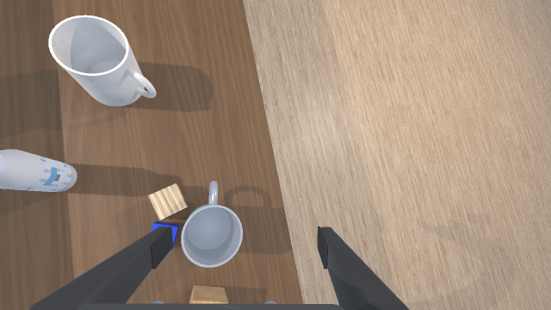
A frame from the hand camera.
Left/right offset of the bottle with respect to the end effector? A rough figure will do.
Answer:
26 centimeters left
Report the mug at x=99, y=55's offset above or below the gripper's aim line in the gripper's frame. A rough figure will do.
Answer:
17 centimeters up
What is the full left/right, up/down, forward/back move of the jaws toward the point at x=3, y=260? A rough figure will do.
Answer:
35 centimeters left, then 12 centimeters down, then 16 centimeters forward
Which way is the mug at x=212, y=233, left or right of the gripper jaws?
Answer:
left
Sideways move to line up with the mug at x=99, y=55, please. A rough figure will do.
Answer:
27 centimeters left
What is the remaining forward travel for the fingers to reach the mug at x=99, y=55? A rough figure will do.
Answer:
approx. 27 centimeters
